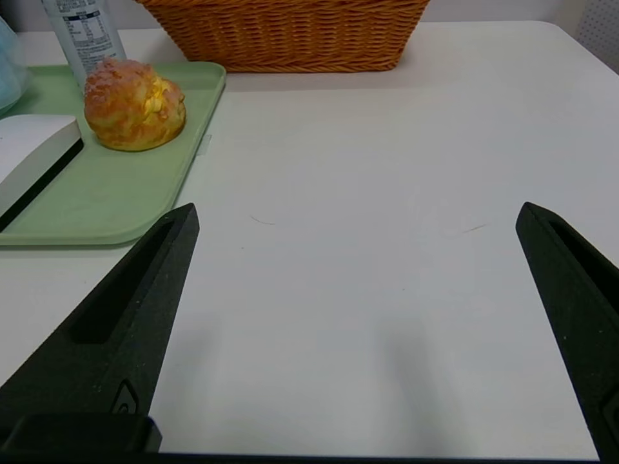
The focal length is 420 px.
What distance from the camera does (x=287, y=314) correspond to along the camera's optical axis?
21.0 centimetres

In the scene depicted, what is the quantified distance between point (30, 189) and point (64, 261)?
0.283 feet

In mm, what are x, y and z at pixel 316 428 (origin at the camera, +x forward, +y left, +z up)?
(167, -3, -79)

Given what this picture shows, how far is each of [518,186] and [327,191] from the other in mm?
132

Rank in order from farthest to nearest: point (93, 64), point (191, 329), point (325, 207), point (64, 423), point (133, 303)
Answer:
point (93, 64), point (325, 207), point (191, 329), point (133, 303), point (64, 423)

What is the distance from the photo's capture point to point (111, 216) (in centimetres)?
27.1

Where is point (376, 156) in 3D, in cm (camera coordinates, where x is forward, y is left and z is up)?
(32.0, -5.1, 5.8)

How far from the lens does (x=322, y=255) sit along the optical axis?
0.240 meters

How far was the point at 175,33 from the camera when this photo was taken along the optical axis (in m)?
0.419

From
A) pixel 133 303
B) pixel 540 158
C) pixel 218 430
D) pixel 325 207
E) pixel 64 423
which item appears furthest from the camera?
pixel 540 158

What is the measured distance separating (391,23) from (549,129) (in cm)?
17.3

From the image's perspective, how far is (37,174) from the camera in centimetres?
29.9

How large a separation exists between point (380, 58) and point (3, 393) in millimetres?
438

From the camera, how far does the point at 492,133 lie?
344 millimetres

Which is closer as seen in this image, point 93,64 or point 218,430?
point 218,430

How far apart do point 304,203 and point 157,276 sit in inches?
7.33

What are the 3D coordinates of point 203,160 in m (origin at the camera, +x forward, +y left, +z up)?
(0.321, 0.080, 0.054)

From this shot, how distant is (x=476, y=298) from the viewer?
0.702 ft

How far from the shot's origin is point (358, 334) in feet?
0.654

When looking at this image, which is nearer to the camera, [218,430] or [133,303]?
[133,303]

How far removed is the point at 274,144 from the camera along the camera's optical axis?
0.337 metres

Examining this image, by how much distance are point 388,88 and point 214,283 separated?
28.5 centimetres

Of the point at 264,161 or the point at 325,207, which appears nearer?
the point at 325,207
